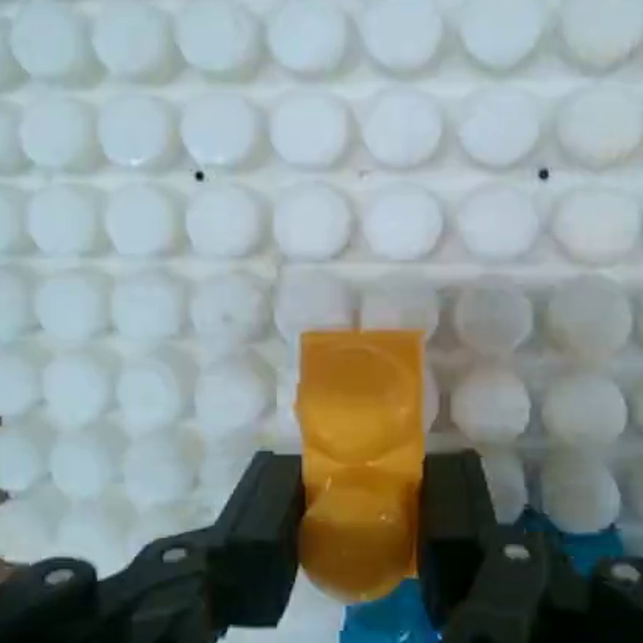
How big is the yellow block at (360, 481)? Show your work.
Real size ≈ 5.6 cm
Edge pixels: (358, 331), (362, 600)
Size in the image = √((362 − 358)² + (600 − 331)²) = 269 px
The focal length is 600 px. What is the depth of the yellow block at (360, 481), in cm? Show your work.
Distance = focal length × real size ÷ size in the image = 600 × 5.6 ÷ 269 = 12.5 cm
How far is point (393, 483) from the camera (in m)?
0.13
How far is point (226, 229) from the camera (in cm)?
20.9
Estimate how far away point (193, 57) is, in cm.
20.1
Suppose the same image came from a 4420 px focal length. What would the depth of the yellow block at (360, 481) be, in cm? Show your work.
Distance = focal length × real size ÷ size in the image = 4420 × 5.6 ÷ 269 = 92.0 cm
